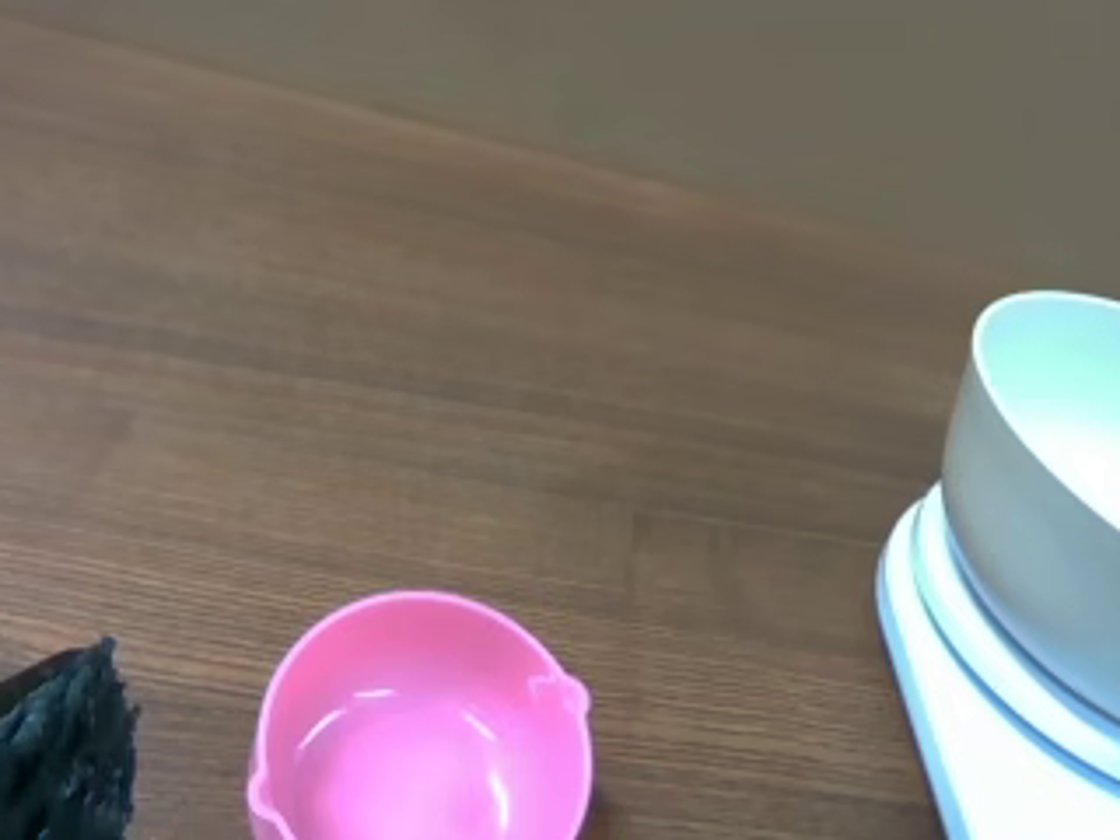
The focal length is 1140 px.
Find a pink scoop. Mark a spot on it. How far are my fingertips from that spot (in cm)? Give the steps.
Where the fingertips would meet: at (673, 720), depth: about 9.5 cm
Pink scoop: at (421, 733), depth: about 27.0 cm
Ahead = object depth - fingertip depth = 27.0 - 9.5 = 17.5 cm
Right of the fingertips: about -6.2 cm
Down from the fingertips: about 6.5 cm
Straight-line distance = sqrt(ahead^2 + right^2 + down^2) = sqrt(17.5^2 + (-6.2)^2 + 6.5^2) = 19.7 cm
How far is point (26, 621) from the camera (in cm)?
27.8
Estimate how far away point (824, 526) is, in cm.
41.1
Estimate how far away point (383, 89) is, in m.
0.592
